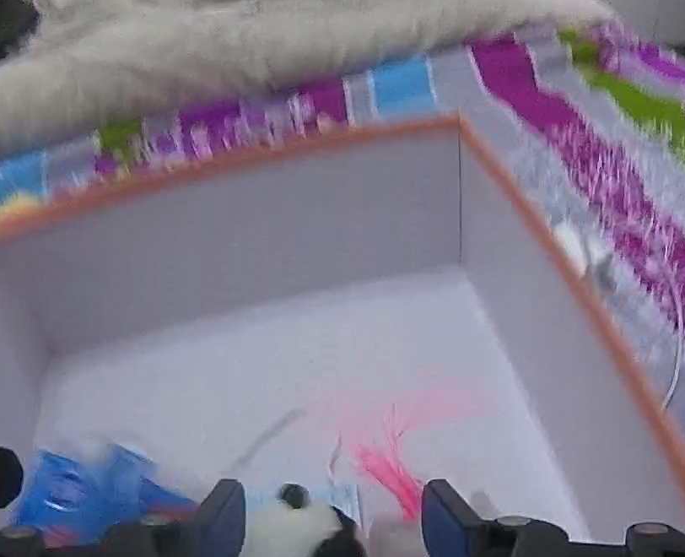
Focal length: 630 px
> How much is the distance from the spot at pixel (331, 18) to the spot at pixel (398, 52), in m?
0.088m.
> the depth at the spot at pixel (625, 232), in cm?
43.8cm.
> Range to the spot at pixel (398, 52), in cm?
63.6cm.
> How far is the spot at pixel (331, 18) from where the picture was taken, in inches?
25.8in.
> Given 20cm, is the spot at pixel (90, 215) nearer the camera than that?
No.
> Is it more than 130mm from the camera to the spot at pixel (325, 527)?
Yes.
